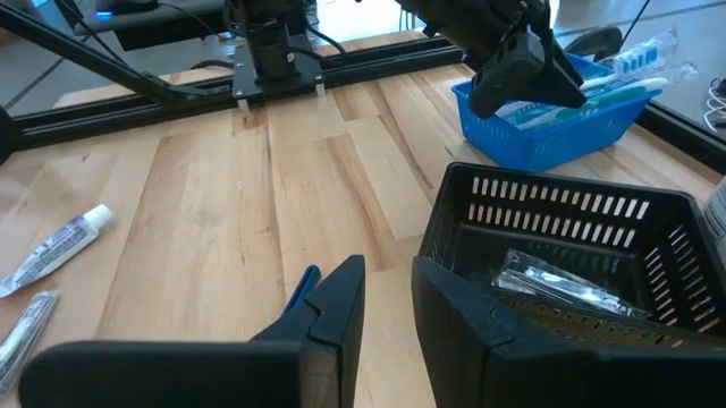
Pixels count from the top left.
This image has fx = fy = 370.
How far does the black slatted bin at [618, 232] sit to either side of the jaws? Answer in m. 0.175 right
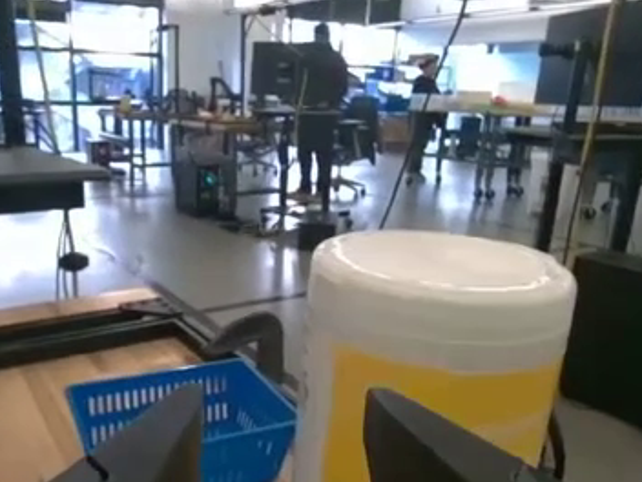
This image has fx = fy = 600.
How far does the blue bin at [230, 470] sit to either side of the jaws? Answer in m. 0.018 left
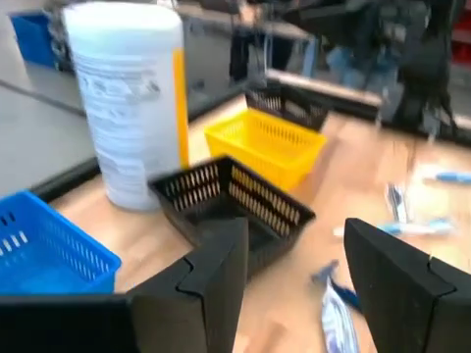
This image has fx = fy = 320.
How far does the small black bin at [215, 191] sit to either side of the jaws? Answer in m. 0.081 left
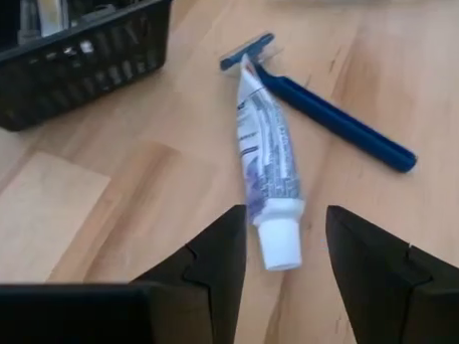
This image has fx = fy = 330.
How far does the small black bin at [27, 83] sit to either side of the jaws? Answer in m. 0.108 left
